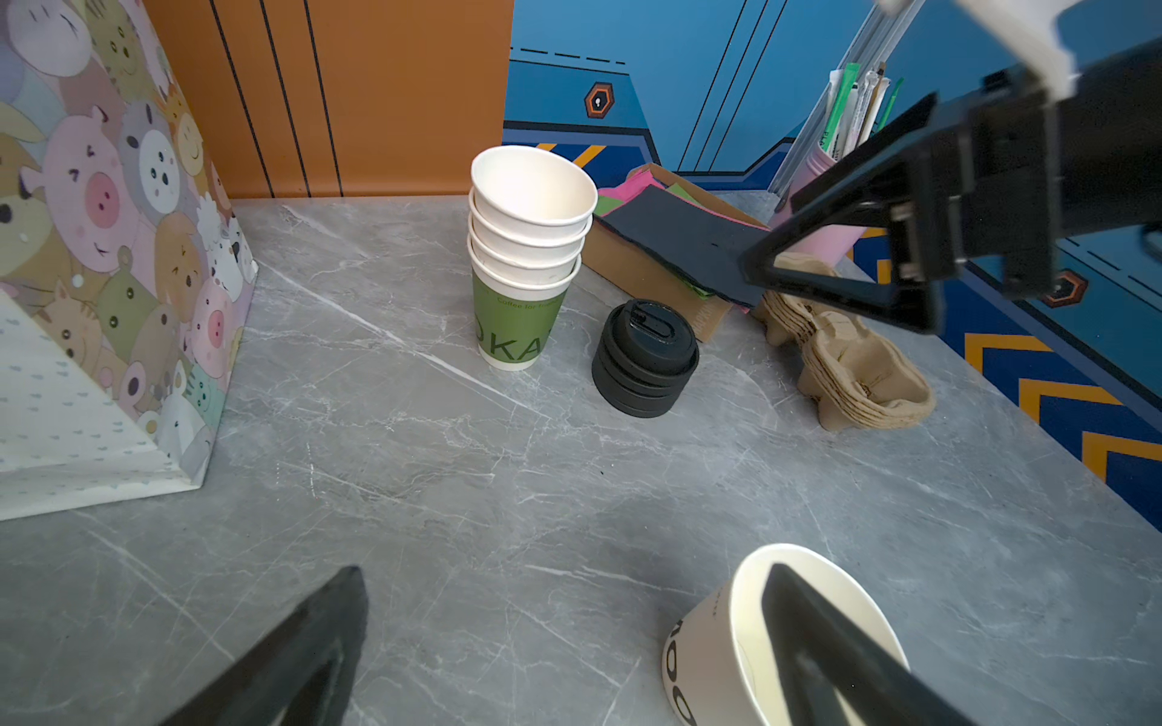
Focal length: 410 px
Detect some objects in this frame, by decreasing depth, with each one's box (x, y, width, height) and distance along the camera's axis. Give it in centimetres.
black paper sheet: [600, 186, 168, 121]; 49.2 cm
cardboard box: [582, 163, 184, 179]; 46.7 cm
black plastic cup lid: [591, 358, 90, 60]; 37.0 cm
black plastic cup lid: [595, 345, 89, 52]; 35.9 cm
black plastic cup lid: [611, 299, 86, 77]; 35.7 cm
black plastic cup lid: [599, 307, 100, 81]; 34.6 cm
green paper cup: [467, 239, 114, 132]; 32.4 cm

